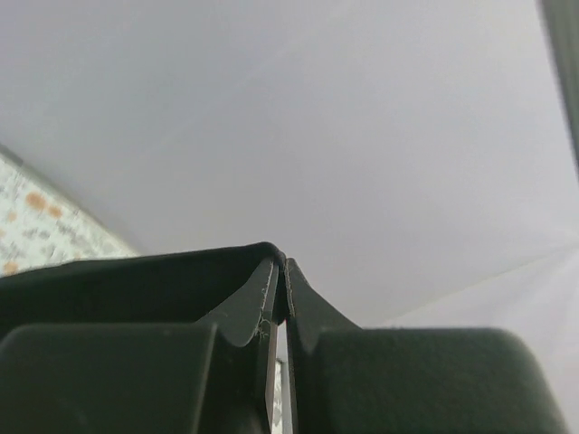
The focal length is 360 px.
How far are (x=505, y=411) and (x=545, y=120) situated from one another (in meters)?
0.907

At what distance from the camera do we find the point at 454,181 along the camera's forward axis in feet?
2.667

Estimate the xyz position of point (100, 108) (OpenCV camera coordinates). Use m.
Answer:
(-0.354, -0.217, 0.685)

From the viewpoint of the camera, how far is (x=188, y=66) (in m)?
0.646

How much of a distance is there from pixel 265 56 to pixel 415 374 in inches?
27.07

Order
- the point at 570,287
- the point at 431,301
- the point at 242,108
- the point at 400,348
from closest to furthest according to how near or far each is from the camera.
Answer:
the point at 400,348 → the point at 242,108 → the point at 570,287 → the point at 431,301

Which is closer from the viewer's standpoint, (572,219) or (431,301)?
(572,219)

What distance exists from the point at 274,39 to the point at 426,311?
856 millimetres

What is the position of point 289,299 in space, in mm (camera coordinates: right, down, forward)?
(2, 22, 97)

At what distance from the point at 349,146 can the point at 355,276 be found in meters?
0.398

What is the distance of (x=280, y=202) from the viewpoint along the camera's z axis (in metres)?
0.834

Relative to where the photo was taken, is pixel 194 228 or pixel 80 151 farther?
pixel 194 228

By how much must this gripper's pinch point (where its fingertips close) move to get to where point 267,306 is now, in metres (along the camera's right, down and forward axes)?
(-0.003, 0.005, -0.057)

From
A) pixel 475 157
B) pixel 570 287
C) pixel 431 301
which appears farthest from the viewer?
pixel 431 301

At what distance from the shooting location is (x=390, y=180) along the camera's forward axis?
807 mm

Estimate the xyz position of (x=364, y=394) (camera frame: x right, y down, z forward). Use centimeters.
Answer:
(0.7, 1.5, 3.0)

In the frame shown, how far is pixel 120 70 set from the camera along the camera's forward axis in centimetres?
64.3

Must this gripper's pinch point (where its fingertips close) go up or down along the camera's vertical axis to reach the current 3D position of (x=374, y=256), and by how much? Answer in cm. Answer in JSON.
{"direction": "down", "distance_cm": 7.8}

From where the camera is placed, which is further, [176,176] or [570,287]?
[570,287]

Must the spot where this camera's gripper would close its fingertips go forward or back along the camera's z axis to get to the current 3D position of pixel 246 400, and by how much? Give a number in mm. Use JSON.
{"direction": "back", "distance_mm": 93}

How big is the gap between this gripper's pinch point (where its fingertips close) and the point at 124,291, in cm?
11.2

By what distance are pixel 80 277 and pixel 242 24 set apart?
548 millimetres

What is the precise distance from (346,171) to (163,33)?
1.466 feet

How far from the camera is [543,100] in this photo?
2.315ft

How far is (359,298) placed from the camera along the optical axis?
1.052 meters

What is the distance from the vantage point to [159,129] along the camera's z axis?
718mm

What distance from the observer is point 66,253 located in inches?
28.32
